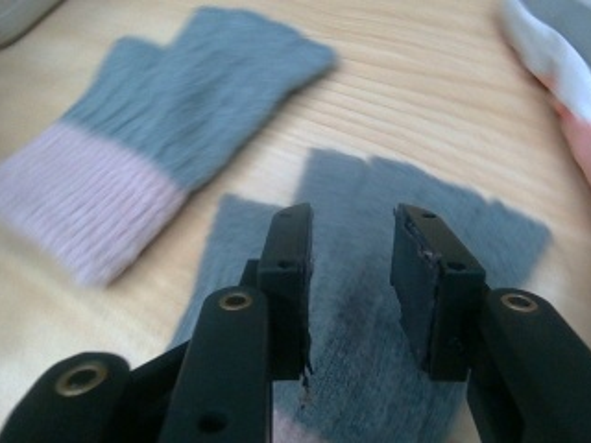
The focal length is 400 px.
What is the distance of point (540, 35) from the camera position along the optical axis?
170 millimetres

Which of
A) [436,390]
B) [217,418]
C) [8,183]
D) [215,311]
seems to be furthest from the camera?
[8,183]

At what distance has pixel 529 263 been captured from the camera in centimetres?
13.9

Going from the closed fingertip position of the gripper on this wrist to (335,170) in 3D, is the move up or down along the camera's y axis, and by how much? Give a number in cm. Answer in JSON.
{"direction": "up", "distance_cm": 2.8}

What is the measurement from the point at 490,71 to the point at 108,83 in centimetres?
19.5

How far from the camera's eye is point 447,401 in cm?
9.9

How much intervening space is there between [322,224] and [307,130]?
5.3 cm

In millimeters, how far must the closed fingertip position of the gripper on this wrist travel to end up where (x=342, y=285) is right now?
23

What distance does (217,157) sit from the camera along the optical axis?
0.181 meters

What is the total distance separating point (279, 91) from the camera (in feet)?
0.617

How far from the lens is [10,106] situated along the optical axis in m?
0.222

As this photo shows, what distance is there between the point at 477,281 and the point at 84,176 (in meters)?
0.182

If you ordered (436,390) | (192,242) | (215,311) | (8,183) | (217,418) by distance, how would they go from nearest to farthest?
(217,418) → (215,311) → (436,390) → (192,242) → (8,183)

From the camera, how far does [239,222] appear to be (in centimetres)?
16.8

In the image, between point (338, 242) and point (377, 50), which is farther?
point (377, 50)

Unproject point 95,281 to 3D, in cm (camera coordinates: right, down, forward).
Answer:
(-8.1, 2.4, 16.6)

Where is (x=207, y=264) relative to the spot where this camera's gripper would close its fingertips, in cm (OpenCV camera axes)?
(-4.9, 1.1, 5.0)

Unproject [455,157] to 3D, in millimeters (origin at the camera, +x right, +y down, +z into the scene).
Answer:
(68, -27, 169)

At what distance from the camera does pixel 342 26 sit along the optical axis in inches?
8.52

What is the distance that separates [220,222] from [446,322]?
114 millimetres

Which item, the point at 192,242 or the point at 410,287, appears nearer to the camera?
the point at 410,287

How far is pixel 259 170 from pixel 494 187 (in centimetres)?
9.9

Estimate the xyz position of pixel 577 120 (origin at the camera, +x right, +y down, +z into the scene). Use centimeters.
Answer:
(10.6, -3.8, 14.5)

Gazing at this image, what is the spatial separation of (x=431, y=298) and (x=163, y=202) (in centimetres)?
13.5

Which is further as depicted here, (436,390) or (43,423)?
(436,390)

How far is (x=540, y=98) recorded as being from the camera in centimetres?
17.6

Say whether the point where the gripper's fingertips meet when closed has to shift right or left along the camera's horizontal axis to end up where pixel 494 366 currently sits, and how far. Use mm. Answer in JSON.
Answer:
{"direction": "right", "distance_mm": 18}
